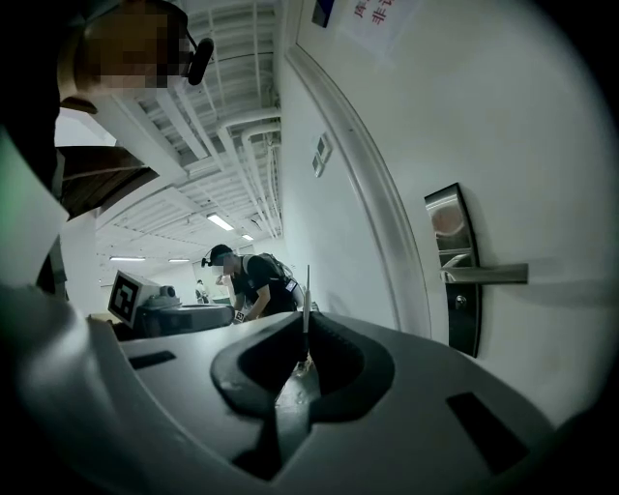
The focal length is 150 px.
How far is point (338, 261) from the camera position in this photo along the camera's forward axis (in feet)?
2.557

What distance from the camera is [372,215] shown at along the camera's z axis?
0.362 metres

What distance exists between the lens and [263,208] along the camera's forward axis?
2.873 m

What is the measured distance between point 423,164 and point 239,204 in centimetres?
299.9

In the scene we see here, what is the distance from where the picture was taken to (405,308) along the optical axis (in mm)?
329

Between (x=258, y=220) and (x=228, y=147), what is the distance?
88.71 inches

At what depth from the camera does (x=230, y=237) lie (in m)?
3.627

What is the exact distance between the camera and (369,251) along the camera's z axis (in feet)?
1.517

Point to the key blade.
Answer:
(307, 303)

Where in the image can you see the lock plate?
(464, 322)

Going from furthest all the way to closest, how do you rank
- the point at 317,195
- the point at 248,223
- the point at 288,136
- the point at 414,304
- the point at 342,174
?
the point at 248,223, the point at 288,136, the point at 317,195, the point at 342,174, the point at 414,304

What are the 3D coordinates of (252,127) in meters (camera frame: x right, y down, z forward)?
(-0.517, -1.071, 1.075)

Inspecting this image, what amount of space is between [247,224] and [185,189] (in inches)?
64.33

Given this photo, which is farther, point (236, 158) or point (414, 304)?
point (236, 158)

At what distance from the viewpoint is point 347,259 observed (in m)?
0.666

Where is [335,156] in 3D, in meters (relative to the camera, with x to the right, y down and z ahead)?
(0.093, -0.323, 0.484)

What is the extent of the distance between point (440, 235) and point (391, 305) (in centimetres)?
24.7

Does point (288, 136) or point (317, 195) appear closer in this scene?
point (317, 195)

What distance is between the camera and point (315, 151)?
1.988 feet
